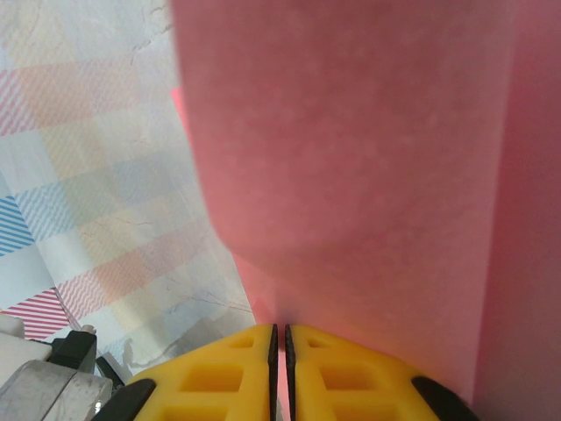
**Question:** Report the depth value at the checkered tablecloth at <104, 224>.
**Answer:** 19.0 cm

